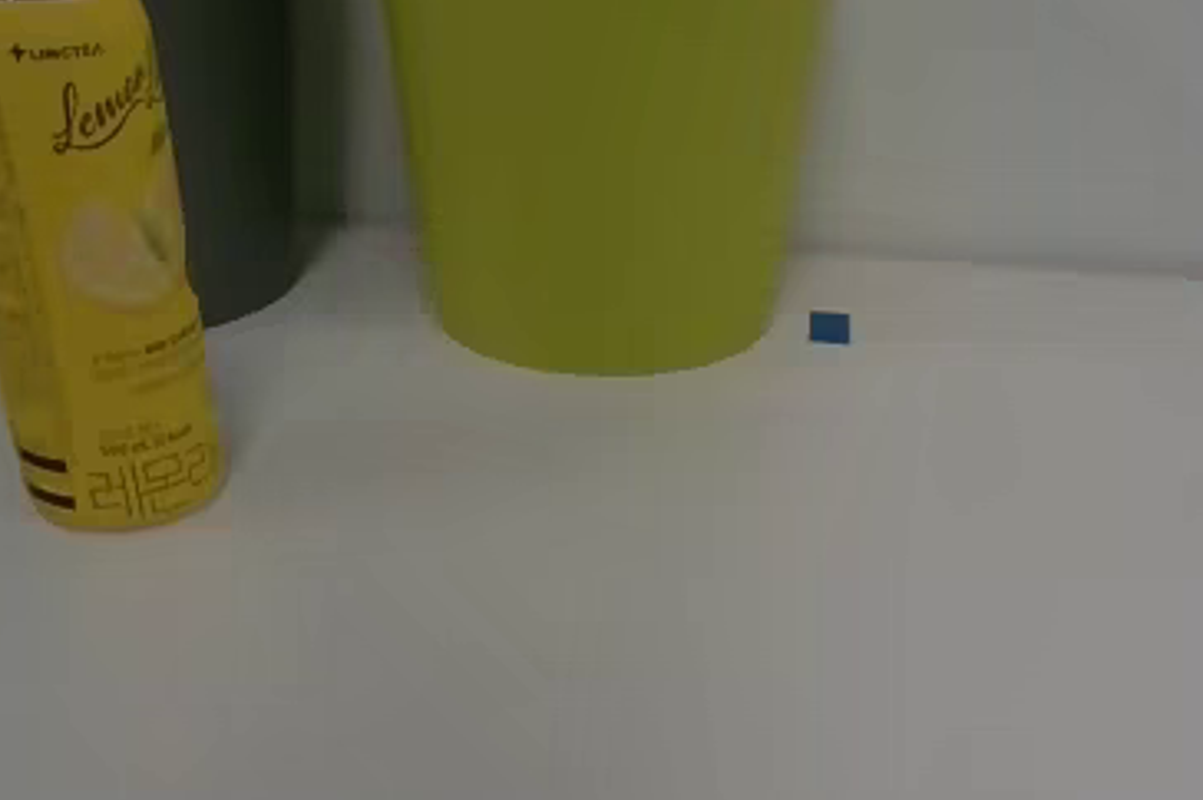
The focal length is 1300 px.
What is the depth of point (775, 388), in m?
0.544
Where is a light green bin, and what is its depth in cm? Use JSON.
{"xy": [606, 31], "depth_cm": 46.0}
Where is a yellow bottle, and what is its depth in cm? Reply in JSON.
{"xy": [44, 97], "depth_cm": 34.9}
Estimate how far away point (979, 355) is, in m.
0.585
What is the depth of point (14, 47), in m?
0.341
